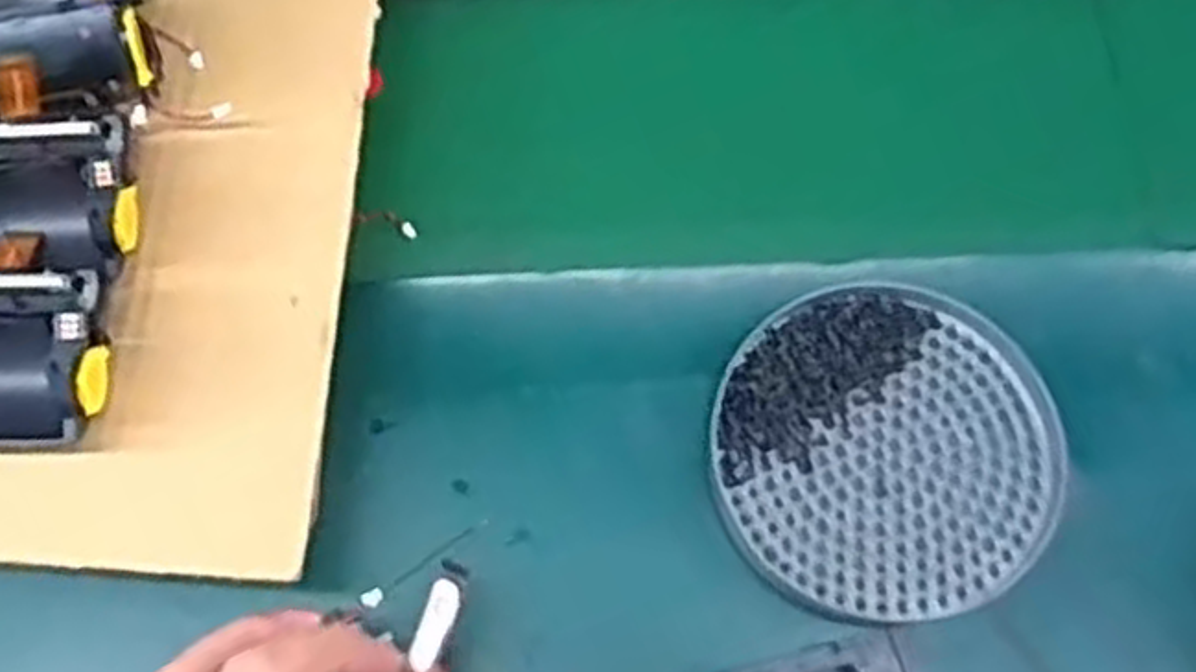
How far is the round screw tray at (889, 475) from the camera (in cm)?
44.4
